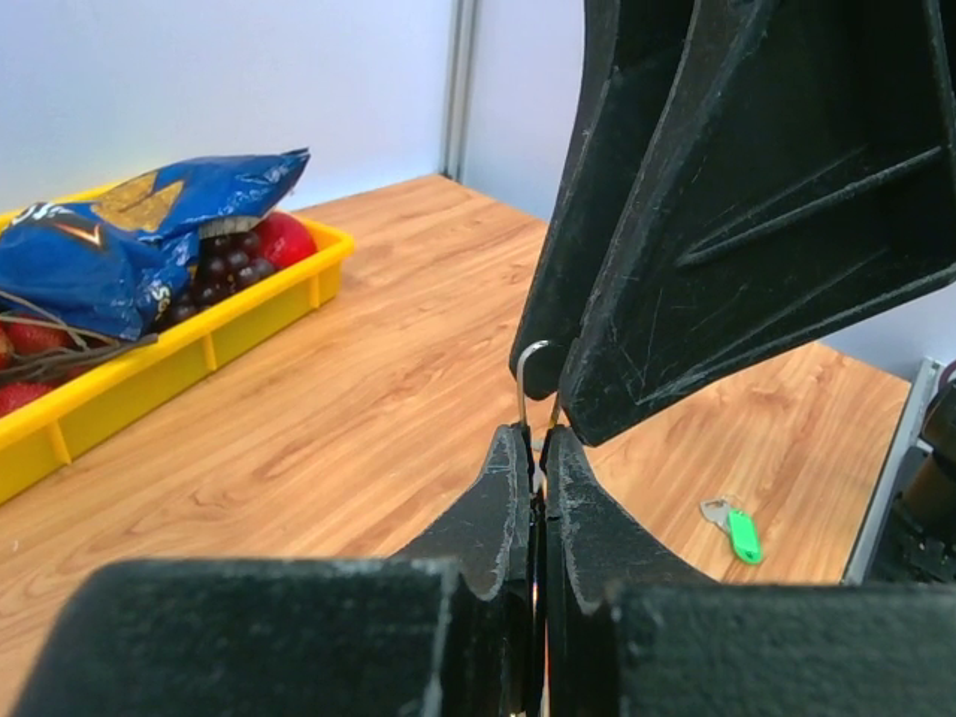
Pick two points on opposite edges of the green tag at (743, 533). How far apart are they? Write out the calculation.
Real span ~ 4.2 cm
Edge pixels: (739, 511), (750, 564)
Span in pixels = sqrt((750 - 739)**2 + (564 - 511)**2) = 54 px
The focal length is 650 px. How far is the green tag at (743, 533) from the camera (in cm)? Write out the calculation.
Depth = focal length * real span / span in pixels = 650 * 4.2 / 54 = 50.6 cm
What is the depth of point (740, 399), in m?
0.625
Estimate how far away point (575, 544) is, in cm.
8.3
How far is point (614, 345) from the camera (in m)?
0.115
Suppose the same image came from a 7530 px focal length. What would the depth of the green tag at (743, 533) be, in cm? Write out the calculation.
Depth = focal length * real span / span in pixels = 7530 * 4.2 / 54 = 585.7 cm
